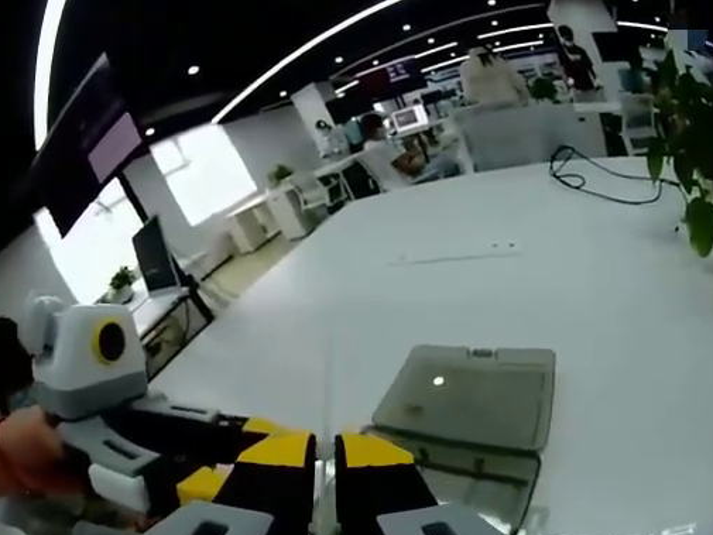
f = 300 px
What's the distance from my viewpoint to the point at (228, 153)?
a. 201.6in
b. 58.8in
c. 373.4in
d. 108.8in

a

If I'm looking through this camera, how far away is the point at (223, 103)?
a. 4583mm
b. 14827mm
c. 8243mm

a

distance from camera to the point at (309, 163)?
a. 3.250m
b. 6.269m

b

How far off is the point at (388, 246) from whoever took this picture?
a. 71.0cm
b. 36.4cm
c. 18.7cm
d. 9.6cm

a

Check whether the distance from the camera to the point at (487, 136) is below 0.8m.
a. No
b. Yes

a

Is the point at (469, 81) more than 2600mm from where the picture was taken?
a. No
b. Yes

a

